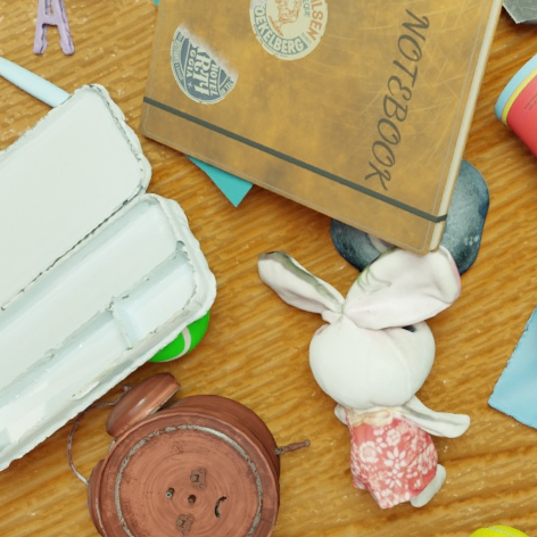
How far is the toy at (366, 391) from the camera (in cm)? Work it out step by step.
Opposite edges: (393, 249), (393, 507)
Real span ~ 16.9 cm
Apparent span = 507 - 249 = 258 px
Focal length ~ 1040 px
Distance from the camera = focal length * real span / apparent span = 1040 * 16.9 / 258 = 68.1 cm
